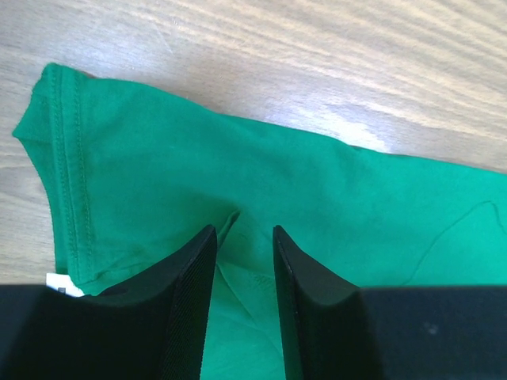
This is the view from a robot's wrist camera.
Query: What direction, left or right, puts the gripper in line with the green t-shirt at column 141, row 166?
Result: From what I can see, left.
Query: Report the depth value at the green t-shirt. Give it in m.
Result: 0.152 m, roughly.
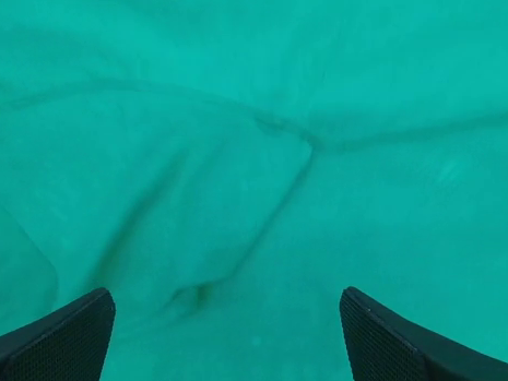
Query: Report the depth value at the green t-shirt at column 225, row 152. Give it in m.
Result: 0.245 m, roughly.
